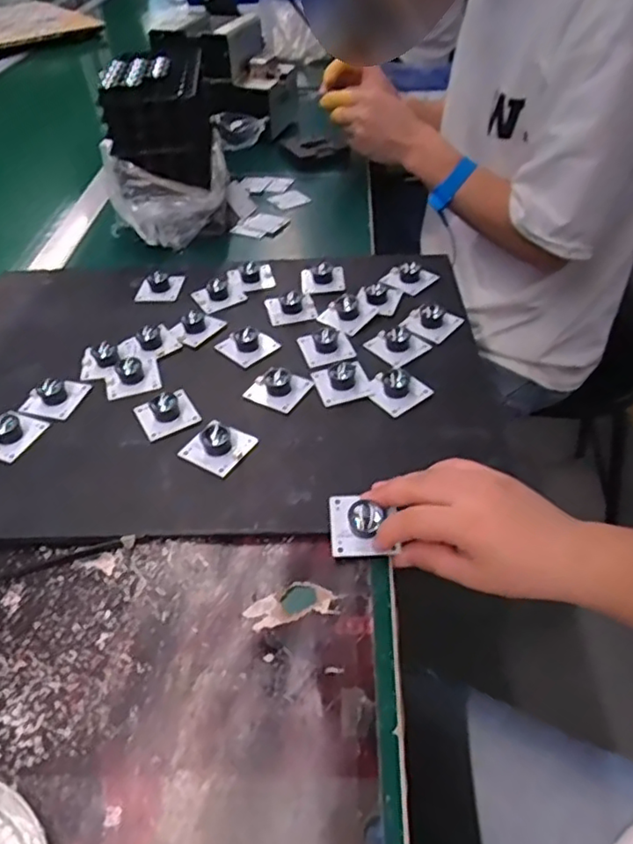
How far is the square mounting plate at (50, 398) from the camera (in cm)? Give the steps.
Edges: (17, 411), (91, 386)
Real size ~ 6.4 cm
Size in the image = sqrt((91 - 17)**2 + (411 - 386)**2) = 78 px
Focal length ~ 610 px
Depth = focal length * real size / size in the image = 610 * 6.4 / 78 = 50.1 cm
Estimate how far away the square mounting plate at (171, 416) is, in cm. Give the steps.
Edges: (140, 426), (192, 403)
Real size ~ 4.5 cm
Size in the image = sqrt((192 - 140)**2 + (426 - 403)**2) = 57 px
Depth = focal length * real size / size in the image = 610 * 4.5 / 57 = 48.2 cm
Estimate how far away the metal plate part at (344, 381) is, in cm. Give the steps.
Edges: (317, 393), (366, 375)
Real size ~ 4.2 cm
Size in the image = sqrt((366 - 317)**2 + (393 - 375)**2) = 52 px
Depth = focal length * real size / size in the image = 610 * 4.2 / 52 = 49.3 cm
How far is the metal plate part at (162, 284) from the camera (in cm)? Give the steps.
Edges: (135, 301), (184, 276)
Real size ~ 5.7 cm
Size in the image = sqrt((184 - 135)**2 + (301 - 276)**2) = 55 px
Depth = focal length * real size / size in the image = 610 * 5.7 / 55 = 63.2 cm
